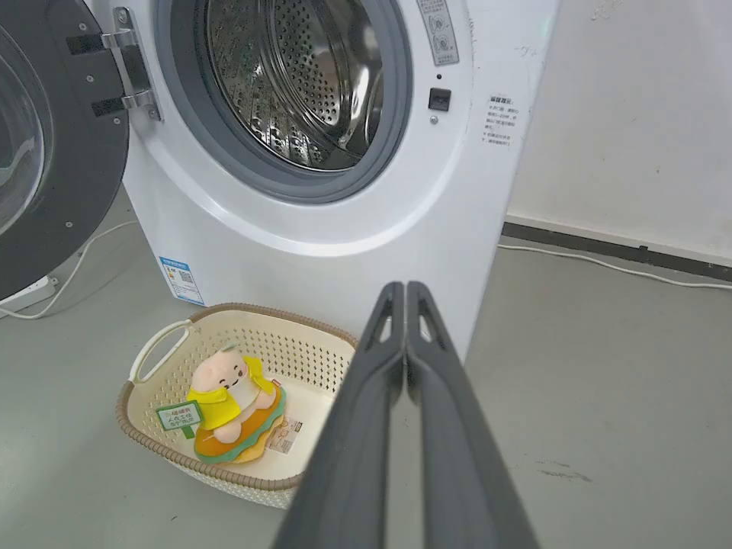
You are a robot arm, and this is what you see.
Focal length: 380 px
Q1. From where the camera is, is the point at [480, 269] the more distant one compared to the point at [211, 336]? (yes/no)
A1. No

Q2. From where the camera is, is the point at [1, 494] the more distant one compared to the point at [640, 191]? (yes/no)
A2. No

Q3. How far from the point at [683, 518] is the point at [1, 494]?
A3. Roughly 0.983 metres

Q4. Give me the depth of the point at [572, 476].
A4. Roughly 0.545 metres

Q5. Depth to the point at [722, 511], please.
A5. Roughly 0.487 metres

